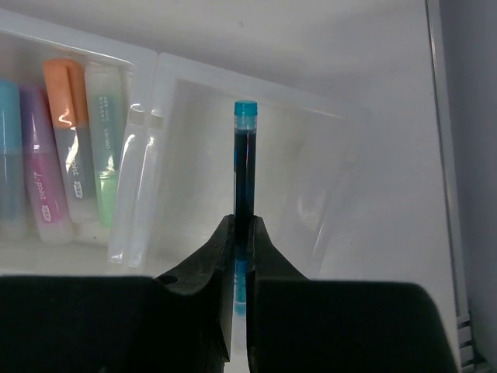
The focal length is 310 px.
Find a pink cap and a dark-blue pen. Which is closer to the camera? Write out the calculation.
Pink cap: pixel (35, 116), depth ≈ 20.7 cm
Dark-blue pen: pixel (245, 109), depth ≈ 12.3 cm
Compare the depths: 12.3 < 20.7
Closer: dark-blue pen
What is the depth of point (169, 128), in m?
0.164
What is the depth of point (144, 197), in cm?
17.0
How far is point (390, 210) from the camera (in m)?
0.281
